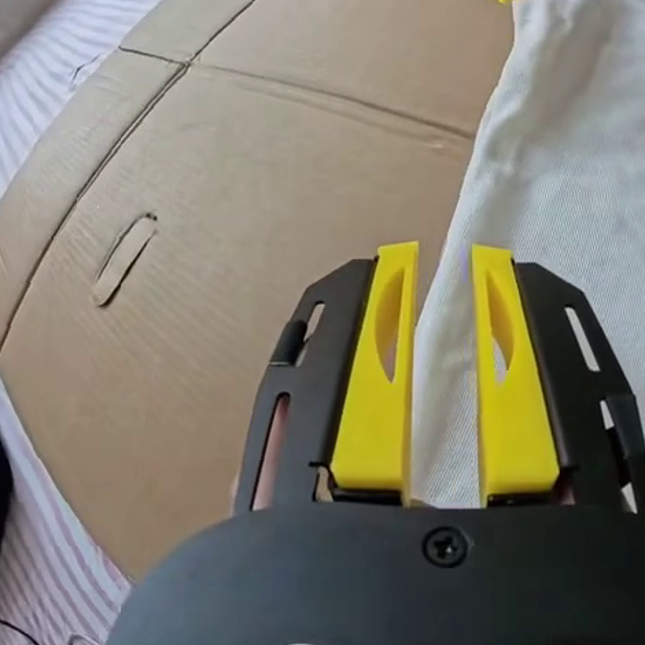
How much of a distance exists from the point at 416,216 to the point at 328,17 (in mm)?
376

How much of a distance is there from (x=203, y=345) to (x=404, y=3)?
1.677ft

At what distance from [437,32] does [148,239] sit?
438 millimetres

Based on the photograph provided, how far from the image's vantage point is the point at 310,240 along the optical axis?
0.364 m

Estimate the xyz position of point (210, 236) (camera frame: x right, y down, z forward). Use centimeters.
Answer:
(-12.3, -8.7, 41.1)

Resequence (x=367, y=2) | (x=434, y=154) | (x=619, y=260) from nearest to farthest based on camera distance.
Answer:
(x=619, y=260) → (x=434, y=154) → (x=367, y=2)

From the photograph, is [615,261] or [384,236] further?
[384,236]

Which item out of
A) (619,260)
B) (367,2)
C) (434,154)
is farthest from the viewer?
(367,2)

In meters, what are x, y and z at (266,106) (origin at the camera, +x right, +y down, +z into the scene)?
(-0.082, -0.261, 0.438)

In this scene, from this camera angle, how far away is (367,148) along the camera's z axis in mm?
369

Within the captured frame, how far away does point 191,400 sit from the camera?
1.221 feet

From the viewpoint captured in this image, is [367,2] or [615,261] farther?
[367,2]

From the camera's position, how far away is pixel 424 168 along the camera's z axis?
1.116 feet

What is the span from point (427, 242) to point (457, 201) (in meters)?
0.050

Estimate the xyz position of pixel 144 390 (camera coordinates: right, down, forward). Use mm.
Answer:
(-187, 74, 395)

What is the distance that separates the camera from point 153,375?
1.296 ft

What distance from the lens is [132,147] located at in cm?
51.4

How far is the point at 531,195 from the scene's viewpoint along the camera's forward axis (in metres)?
0.286

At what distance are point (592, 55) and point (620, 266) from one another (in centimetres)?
26.4

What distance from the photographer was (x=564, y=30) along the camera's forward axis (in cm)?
29.5

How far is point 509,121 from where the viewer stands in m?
0.301

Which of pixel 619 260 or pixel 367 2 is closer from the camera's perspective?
pixel 619 260

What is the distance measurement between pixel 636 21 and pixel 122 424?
0.785 m
